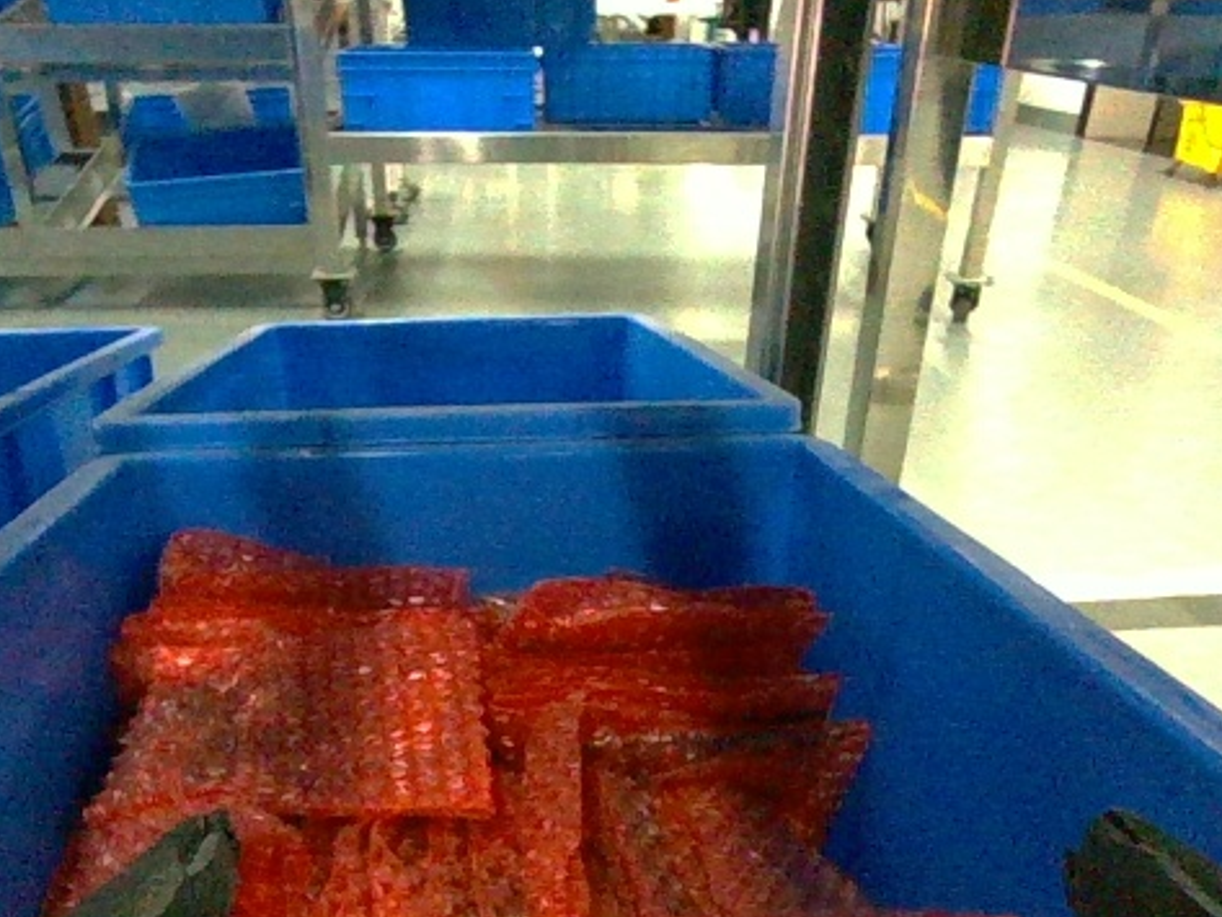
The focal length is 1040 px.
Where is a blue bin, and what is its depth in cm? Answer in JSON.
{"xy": [577, 378], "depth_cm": 96.6}
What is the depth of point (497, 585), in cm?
52.9
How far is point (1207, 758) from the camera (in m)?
0.229
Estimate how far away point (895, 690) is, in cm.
39.6
